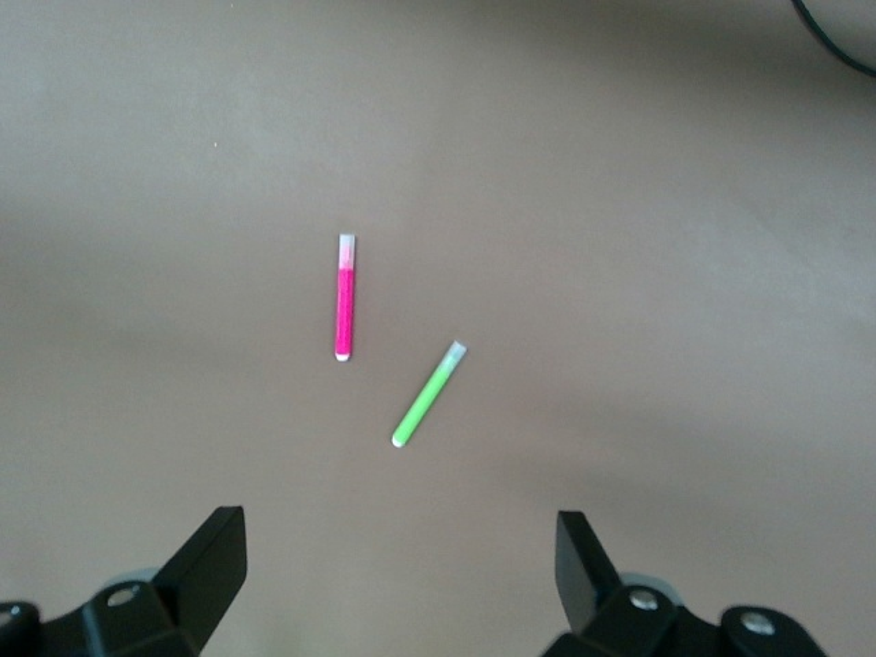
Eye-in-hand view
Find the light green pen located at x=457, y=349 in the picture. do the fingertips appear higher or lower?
lower
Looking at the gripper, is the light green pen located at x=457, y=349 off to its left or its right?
right
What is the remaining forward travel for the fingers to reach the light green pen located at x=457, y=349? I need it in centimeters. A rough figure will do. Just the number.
40
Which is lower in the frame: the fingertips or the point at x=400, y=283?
the fingertips
